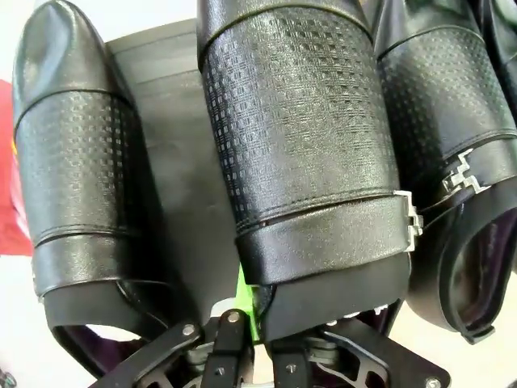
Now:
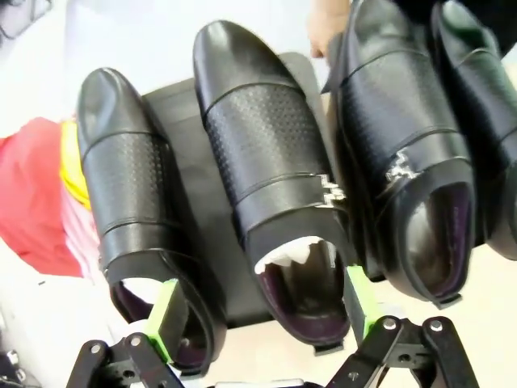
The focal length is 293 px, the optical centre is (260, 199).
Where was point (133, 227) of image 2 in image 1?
[79, 241]
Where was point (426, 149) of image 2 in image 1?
[494, 157]
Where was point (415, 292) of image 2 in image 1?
[445, 323]
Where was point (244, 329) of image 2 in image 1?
hidden
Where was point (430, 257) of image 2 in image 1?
[457, 277]
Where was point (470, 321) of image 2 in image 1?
hidden
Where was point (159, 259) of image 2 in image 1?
[116, 293]
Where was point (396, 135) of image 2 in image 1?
[452, 132]
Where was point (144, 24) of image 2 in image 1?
out of view
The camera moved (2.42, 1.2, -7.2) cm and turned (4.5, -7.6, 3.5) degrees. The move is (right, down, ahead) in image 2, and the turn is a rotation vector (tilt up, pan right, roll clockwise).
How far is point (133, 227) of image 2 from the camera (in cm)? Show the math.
Match in image 1: (79, 241)
Lens distortion: too large to triangulate
Depth by eye ≈ 18.9 cm
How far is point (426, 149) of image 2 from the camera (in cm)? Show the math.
Match in image 1: (494, 157)
Lens distortion: too large to triangulate
Depth by eye ≈ 17.4 cm
